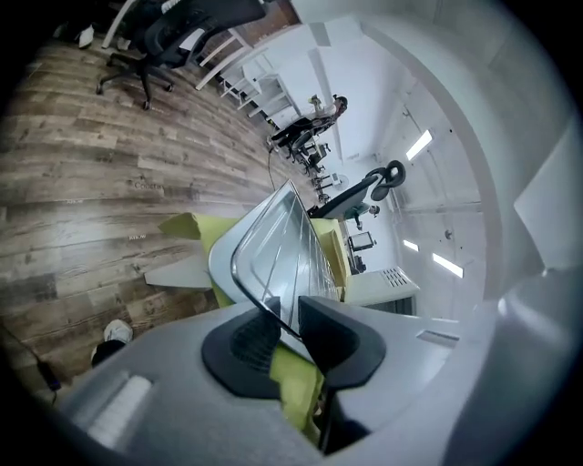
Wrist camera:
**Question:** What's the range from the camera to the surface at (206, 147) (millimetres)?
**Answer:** Somewhere near 996 millimetres.

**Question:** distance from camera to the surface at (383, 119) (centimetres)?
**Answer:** That's 269.9 centimetres.

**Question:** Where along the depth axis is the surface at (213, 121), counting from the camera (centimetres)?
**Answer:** Somewhere near 110.9 centimetres.

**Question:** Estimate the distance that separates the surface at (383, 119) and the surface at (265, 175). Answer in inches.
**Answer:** About 148.6 inches, straight-line.

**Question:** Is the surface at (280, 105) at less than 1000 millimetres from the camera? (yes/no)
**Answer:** no

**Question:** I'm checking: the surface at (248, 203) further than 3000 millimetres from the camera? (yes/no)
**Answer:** no

